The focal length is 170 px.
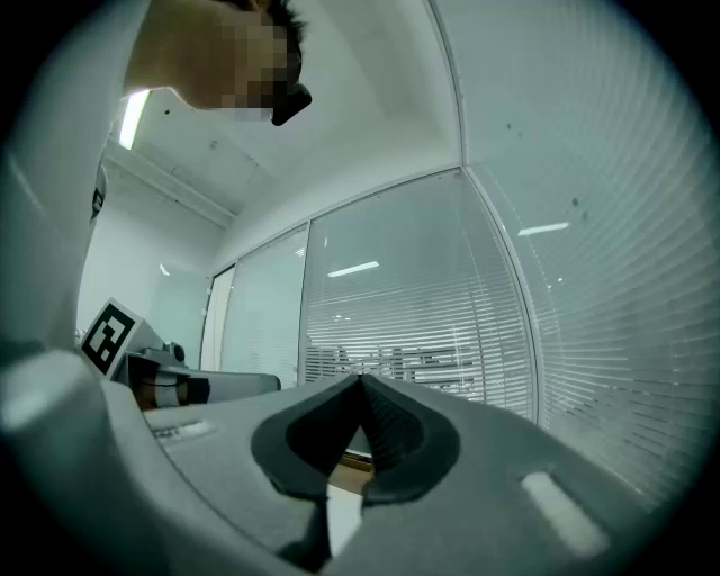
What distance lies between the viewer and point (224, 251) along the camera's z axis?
2019 mm

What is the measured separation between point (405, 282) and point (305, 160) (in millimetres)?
2026

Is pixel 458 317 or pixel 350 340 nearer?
pixel 458 317

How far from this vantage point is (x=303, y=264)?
1199mm

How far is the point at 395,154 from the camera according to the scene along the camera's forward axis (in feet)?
3.846

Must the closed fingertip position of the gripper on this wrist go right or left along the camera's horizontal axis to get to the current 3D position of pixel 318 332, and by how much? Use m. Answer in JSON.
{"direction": "left", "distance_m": 0.247}

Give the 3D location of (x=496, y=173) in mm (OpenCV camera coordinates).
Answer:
(613, -505, 570)

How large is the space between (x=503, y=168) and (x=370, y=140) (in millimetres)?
1380

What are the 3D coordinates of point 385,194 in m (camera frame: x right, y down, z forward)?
(0.163, -0.630, 1.092)

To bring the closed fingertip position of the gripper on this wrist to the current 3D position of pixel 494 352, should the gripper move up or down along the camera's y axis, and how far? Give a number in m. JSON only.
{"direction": "down", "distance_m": 0.234}

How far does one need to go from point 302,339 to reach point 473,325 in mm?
942

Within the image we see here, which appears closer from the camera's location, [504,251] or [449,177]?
[504,251]

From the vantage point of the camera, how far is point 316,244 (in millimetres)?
1210

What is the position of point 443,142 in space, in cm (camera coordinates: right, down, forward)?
(63.9, -111.2, 101.9)

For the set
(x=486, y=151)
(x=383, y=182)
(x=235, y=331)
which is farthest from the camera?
(x=235, y=331)

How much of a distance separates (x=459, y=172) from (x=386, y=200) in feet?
1.737

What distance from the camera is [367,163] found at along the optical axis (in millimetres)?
1268

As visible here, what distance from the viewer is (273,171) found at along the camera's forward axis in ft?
6.092

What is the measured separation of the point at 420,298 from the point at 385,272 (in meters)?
0.235

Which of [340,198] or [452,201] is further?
[340,198]

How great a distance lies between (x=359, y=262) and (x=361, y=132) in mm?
1600

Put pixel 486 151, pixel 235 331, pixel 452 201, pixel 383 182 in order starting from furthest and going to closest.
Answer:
pixel 235 331, pixel 383 182, pixel 452 201, pixel 486 151

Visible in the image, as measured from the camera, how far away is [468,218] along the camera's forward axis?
803mm

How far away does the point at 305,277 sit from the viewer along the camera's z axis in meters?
1.150

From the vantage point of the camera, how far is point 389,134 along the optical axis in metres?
1.292

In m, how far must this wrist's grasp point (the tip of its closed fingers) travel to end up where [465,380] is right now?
0.754

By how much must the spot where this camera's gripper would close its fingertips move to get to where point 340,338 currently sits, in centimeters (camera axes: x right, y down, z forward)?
(-11.1, 23.9, 79.7)
